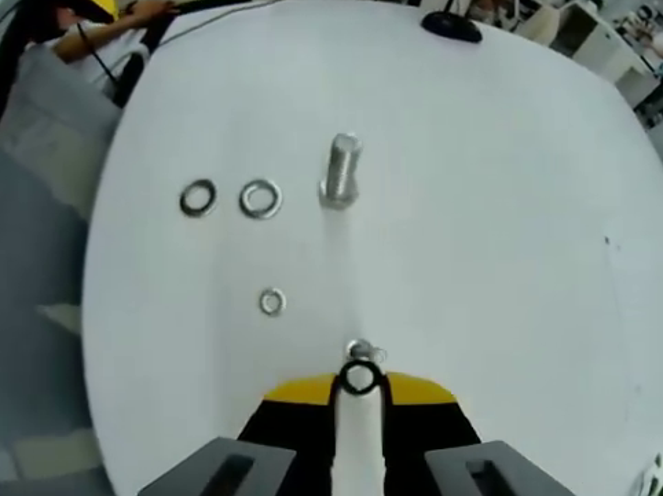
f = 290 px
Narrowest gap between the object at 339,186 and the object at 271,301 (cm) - 7.6 cm
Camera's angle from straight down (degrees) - 19 deg
